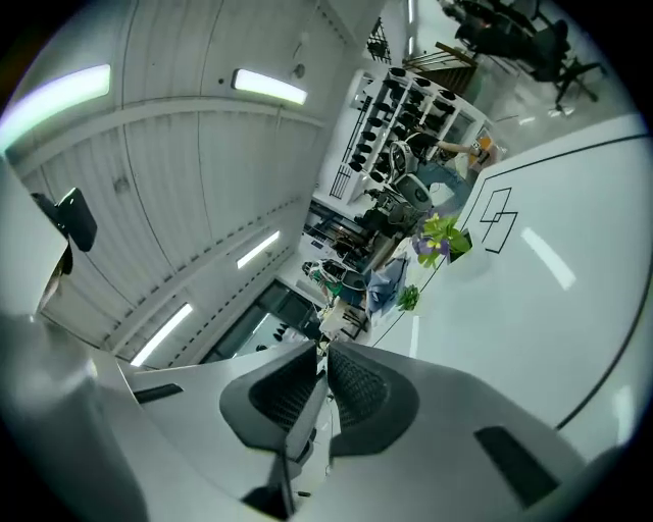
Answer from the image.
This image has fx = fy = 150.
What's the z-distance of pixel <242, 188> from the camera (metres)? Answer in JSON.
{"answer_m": 1.931}
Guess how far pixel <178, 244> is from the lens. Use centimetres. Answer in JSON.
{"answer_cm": 143.2}
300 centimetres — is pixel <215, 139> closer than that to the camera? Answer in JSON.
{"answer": true}
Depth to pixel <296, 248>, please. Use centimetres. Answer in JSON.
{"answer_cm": 466.3}
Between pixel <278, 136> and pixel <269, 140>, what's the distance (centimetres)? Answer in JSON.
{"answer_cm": 17.8}
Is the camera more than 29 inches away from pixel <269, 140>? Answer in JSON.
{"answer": true}
